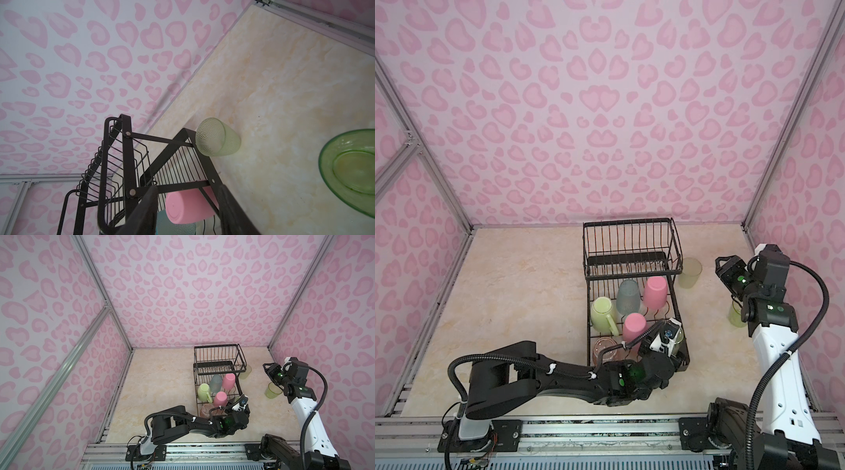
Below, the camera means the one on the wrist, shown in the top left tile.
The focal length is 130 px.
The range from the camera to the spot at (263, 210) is 263 mm.
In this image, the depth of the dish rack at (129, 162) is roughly 202 mm.
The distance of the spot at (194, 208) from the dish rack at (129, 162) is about 155 mm.
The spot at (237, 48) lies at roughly 402 mm from the camera.
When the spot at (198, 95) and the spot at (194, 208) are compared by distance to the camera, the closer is the spot at (194, 208).
